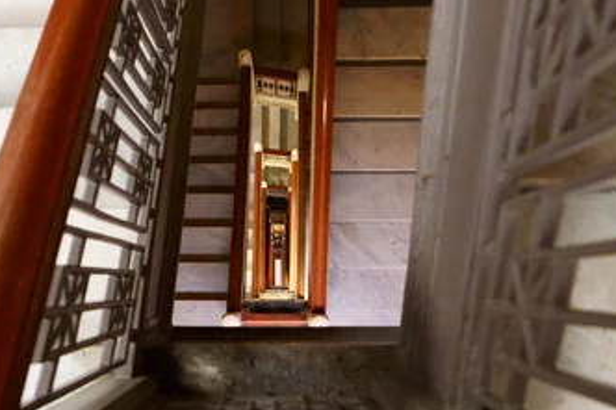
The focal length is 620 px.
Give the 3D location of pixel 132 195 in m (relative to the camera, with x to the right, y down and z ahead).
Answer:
(-0.40, -0.02, 1.38)

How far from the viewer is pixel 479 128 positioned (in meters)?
1.16

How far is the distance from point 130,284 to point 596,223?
96cm

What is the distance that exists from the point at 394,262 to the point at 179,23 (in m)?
2.37

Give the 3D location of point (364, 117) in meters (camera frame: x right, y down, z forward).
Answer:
(0.35, -0.55, 3.89)

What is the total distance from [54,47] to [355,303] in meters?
3.25

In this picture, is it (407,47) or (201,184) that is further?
(201,184)

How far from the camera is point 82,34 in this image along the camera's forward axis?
0.93m

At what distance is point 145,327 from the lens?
62.4 inches

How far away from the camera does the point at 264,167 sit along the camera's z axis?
6994 mm

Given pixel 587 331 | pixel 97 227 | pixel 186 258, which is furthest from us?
pixel 186 258

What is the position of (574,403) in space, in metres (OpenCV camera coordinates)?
(0.50, 0.38, 1.26)

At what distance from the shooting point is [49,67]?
881 millimetres

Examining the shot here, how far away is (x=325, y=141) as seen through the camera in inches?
135

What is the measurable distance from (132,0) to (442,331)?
925mm

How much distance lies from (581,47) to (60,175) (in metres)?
0.72

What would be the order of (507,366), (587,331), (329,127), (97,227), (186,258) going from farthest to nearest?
(186,258) → (329,127) → (97,227) → (587,331) → (507,366)

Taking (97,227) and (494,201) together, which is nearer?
(494,201)

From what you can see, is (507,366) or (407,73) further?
(407,73)

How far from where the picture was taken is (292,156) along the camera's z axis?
6.38 metres

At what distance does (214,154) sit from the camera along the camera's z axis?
5.23m

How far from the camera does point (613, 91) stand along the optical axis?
3.63ft

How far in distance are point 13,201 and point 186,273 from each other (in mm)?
4104
